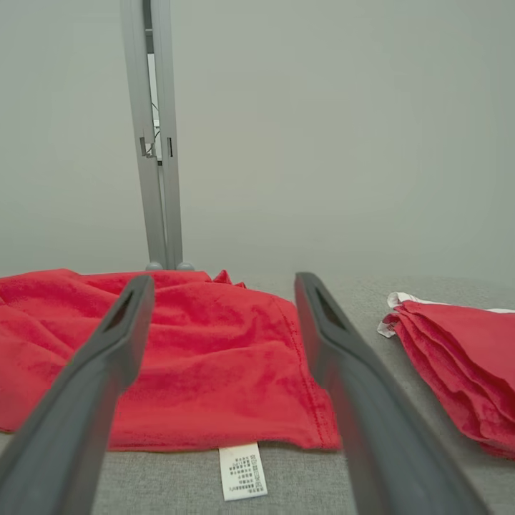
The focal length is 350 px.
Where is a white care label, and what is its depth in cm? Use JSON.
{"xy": [241, 462], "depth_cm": 21.7}
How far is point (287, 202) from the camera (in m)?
0.70
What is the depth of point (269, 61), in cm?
60.1
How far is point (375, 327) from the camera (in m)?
0.34
